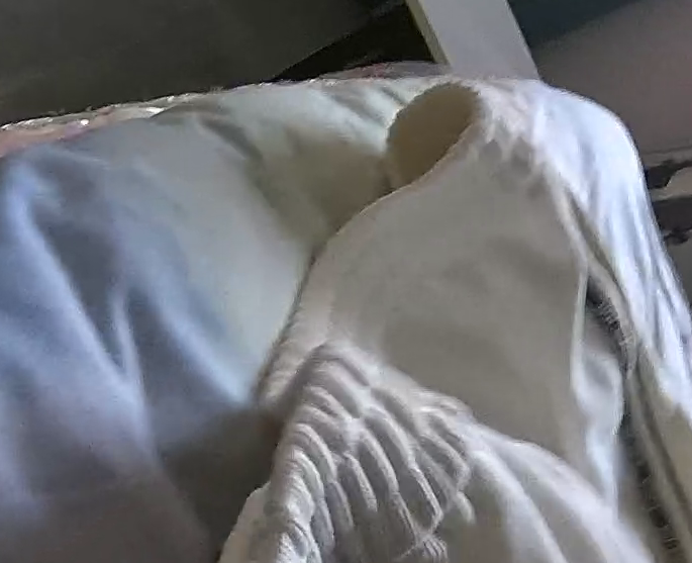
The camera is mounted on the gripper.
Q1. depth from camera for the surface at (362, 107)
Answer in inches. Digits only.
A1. 14.0

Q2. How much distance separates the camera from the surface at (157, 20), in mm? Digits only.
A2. 1255

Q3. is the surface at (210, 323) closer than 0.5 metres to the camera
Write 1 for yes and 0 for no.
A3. 1

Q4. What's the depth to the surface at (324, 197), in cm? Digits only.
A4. 30.7

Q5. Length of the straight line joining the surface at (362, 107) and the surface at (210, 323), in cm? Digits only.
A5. 16.5

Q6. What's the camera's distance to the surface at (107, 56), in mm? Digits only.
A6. 1150

